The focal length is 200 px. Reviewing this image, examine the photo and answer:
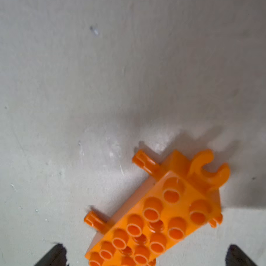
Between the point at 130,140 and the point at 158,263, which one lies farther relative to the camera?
the point at 158,263

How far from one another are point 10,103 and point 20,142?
0.025 meters

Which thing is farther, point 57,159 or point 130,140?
point 57,159

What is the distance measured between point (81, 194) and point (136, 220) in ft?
0.168

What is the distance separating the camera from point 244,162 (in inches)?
3.72

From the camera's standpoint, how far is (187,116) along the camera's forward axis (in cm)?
9.4

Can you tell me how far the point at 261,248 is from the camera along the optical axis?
11.1 centimetres

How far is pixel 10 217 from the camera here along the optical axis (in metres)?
0.177

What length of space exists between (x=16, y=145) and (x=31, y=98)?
3.9cm

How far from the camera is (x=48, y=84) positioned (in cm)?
11.1

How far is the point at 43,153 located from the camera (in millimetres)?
133

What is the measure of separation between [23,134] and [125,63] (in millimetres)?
83

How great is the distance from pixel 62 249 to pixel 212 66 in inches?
3.98

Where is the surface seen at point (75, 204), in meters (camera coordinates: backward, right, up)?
(-0.144, -0.041, -0.049)

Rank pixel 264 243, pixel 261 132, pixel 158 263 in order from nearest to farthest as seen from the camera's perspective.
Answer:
1. pixel 261 132
2. pixel 264 243
3. pixel 158 263

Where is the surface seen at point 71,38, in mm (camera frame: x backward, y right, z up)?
(-97, -28, 41)

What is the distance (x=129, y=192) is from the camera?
0.125 m

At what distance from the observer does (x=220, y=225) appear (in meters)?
0.114

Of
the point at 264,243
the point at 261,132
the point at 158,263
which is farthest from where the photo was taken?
the point at 158,263

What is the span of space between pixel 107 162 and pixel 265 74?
3.53 inches

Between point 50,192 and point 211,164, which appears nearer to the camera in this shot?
point 211,164

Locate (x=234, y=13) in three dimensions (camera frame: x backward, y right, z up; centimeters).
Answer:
(-7.4, 3.8, 4.1)

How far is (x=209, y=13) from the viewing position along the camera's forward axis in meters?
0.076
